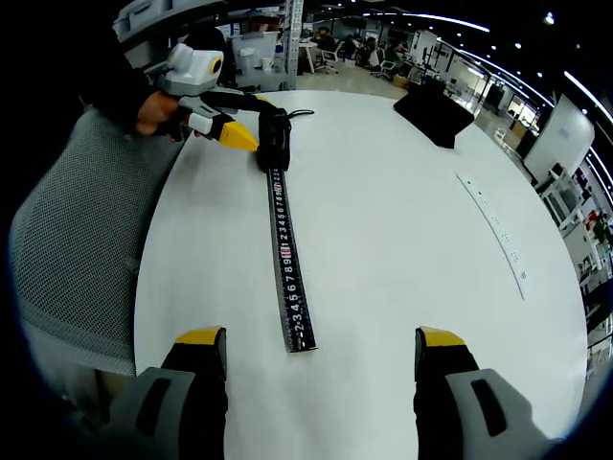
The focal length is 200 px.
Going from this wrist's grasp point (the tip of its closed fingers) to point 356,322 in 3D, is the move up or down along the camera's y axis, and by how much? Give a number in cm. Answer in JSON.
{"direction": "down", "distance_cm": 2.5}

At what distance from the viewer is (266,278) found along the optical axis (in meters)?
0.21

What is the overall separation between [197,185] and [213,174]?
0.03 metres

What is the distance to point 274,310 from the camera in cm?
18.7

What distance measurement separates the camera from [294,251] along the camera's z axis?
0.21 meters

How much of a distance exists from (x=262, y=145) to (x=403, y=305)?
27.4 centimetres

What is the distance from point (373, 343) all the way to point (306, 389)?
0.08m

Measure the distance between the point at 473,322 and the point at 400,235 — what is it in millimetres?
160

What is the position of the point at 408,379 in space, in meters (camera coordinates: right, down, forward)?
(0.096, 0.148, 0.152)

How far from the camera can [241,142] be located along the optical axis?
0.664 feet

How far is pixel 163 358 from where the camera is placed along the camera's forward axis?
140mm

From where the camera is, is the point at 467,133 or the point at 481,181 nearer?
the point at 481,181

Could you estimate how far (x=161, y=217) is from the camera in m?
0.24

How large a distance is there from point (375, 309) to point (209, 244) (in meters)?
0.20

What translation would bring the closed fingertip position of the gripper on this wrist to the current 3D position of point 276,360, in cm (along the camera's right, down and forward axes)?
(-3.9, 5.5, 3.5)

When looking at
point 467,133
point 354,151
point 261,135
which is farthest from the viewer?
point 467,133

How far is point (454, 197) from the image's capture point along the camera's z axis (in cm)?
30.8

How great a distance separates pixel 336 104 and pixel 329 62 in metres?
4.76

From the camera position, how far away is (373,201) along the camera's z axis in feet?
0.91

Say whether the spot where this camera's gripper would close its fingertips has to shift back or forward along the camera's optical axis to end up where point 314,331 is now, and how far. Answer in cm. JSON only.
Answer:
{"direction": "forward", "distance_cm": 5.4}

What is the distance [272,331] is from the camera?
0.18m

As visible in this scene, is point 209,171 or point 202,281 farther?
point 209,171

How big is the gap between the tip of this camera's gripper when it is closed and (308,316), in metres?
0.05

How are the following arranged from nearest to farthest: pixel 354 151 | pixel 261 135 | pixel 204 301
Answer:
pixel 204 301 < pixel 261 135 < pixel 354 151

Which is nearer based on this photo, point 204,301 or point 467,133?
point 204,301

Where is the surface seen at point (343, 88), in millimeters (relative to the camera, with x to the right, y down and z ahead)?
(495, -2498, 2783)

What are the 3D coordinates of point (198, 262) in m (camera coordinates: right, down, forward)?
(-0.134, 0.031, 0.207)
